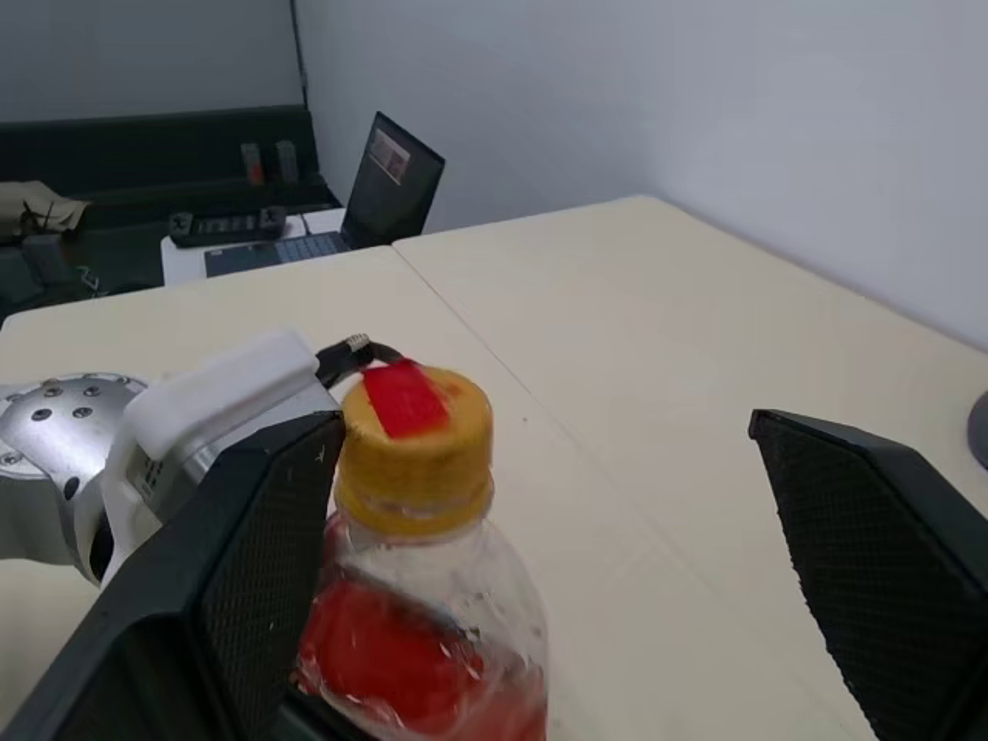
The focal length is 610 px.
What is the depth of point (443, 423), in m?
0.11
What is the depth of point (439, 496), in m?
0.11
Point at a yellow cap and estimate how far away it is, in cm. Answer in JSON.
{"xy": [420, 485], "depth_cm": 10.5}
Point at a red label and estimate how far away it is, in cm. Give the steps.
Position in the image: (406, 402)
Edges: (373, 408), (433, 387)
Size in pixels = √((433 − 373)² + (408 − 387)²) = 64 px
Real size ≈ 1.2 cm
Depth = focal length × real size ÷ size in pixels = 610 × 1.2 ÷ 64 = 11.4 cm
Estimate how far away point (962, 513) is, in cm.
6.6
